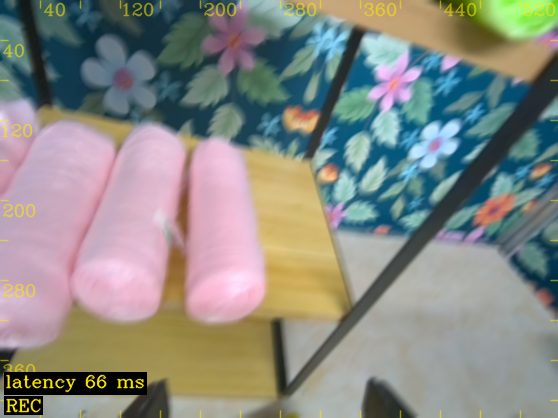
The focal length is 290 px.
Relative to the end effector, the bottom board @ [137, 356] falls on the left.
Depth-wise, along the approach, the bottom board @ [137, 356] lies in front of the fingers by 17 centimetres.
